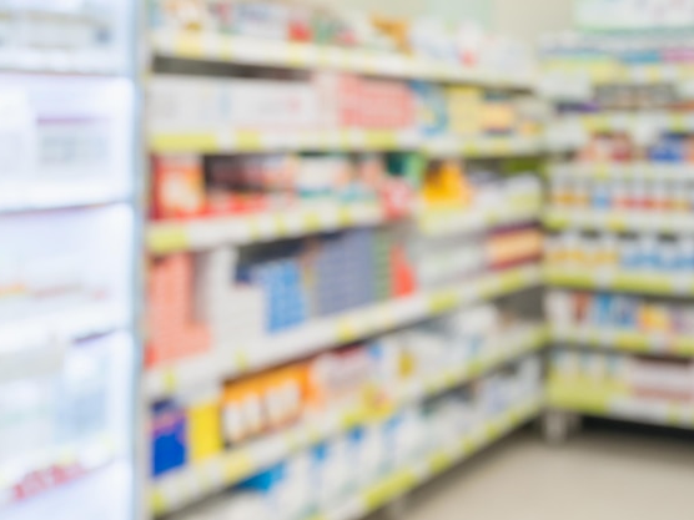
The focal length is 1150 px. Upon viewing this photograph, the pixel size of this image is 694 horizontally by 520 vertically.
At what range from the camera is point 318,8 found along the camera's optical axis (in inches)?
166

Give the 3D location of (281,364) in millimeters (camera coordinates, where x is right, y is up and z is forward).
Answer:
(-227, -363, 3969)

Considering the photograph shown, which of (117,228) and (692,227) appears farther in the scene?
(692,227)

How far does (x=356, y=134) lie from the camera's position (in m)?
3.98

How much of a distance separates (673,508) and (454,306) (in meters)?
1.22

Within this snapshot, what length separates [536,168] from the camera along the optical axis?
5.70 m

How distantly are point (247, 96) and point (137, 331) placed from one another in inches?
34.8

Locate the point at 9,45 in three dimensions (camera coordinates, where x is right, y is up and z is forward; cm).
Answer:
(-77, 49, 261)

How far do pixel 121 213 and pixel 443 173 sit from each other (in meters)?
2.07

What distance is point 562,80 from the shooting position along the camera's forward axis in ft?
18.0

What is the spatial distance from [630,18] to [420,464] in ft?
7.97

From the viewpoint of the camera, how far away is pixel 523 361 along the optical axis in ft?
18.1

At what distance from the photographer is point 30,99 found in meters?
2.90

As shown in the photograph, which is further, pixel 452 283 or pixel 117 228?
pixel 452 283

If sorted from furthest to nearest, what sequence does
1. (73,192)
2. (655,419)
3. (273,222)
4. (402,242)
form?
(655,419) > (402,242) > (273,222) > (73,192)

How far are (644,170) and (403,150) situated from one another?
1515 millimetres

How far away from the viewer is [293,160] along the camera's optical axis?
3.75 metres

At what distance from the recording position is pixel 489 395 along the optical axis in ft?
16.9

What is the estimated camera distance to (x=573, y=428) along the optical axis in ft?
19.1

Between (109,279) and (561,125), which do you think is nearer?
(109,279)

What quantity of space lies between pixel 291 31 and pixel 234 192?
1.85ft

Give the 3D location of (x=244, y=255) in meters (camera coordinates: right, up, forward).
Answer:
(-0.37, 0.02, 4.16)

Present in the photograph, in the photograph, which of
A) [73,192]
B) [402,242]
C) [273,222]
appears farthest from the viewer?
[402,242]
